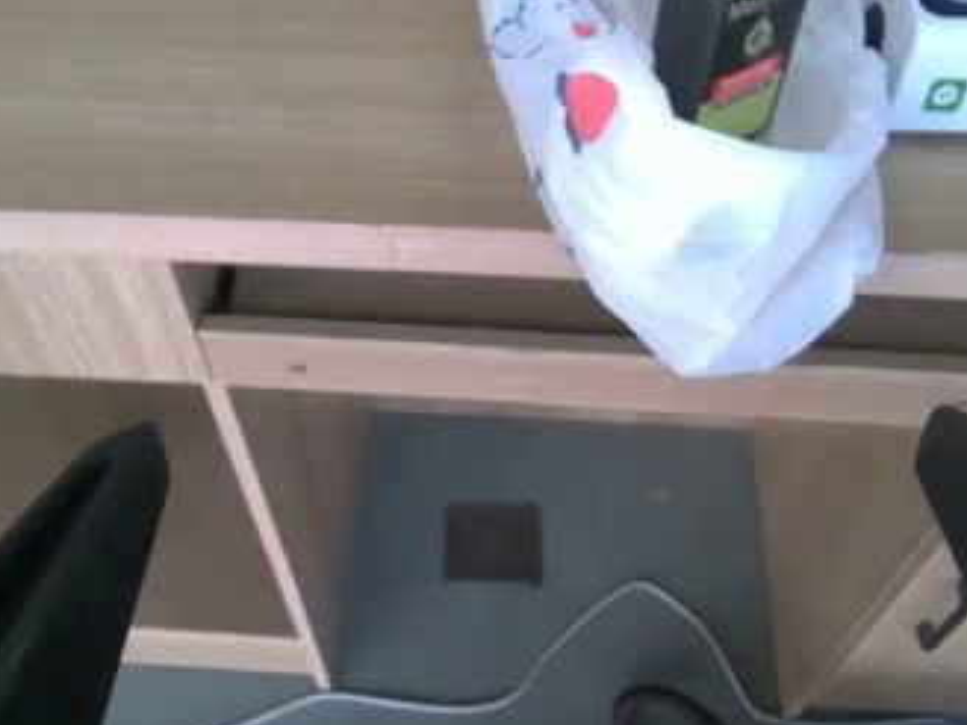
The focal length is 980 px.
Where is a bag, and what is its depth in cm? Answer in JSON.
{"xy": [720, 231], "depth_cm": 35.7}
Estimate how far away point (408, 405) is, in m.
1.258
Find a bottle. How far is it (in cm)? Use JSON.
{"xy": [732, 1], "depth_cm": 40.4}
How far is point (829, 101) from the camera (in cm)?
44.9
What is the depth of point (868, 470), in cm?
82.2
